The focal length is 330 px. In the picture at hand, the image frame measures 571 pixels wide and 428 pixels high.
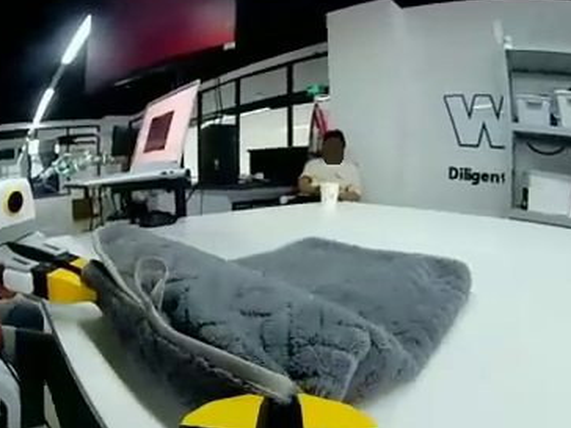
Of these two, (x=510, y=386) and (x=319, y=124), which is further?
(x=319, y=124)

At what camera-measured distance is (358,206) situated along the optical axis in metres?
1.207

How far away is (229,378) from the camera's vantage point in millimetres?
129

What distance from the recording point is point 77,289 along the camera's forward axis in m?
0.240

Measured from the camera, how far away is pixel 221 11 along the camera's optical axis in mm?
701

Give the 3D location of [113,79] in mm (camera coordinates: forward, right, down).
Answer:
(871, -523, -433)

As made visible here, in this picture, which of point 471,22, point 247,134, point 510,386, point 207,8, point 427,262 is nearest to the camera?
point 510,386

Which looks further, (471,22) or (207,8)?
(471,22)

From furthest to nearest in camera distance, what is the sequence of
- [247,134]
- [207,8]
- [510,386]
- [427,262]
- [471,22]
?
[247,134]
[471,22]
[207,8]
[427,262]
[510,386]

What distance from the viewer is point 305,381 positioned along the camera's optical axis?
0.137 meters

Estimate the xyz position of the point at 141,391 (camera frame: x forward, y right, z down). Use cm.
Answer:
(15.8, -8.3, 10.1)

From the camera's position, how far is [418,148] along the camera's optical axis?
2.804 m

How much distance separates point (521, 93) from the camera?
6.854ft

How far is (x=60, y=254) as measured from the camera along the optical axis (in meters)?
0.274

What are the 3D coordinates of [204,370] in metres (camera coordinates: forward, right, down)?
(0.141, -0.038, 0.074)

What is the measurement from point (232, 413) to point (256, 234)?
1.866 ft

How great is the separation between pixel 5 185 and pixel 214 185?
9.135 feet

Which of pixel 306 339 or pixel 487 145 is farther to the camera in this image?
pixel 487 145

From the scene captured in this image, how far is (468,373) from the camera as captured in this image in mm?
171

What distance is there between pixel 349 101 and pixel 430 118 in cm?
78.7

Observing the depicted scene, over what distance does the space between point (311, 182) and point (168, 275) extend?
2.519 metres

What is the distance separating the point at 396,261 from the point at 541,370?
19.9 centimetres

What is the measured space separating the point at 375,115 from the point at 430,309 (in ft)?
9.628
